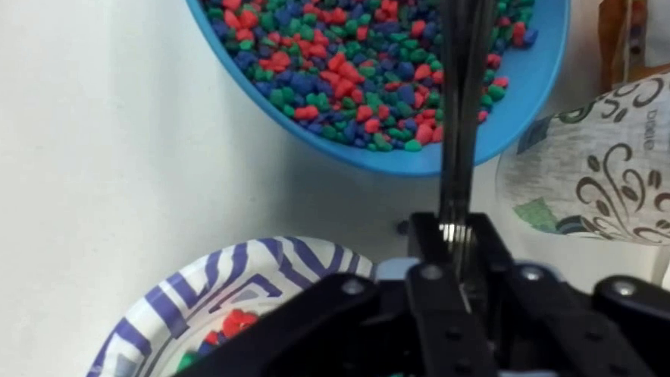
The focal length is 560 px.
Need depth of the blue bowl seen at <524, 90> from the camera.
24.0 cm
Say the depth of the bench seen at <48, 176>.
20.8 cm
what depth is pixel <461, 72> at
14.9 cm
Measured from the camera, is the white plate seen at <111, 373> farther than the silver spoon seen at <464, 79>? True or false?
true
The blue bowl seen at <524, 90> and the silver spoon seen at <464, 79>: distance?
10.3 cm
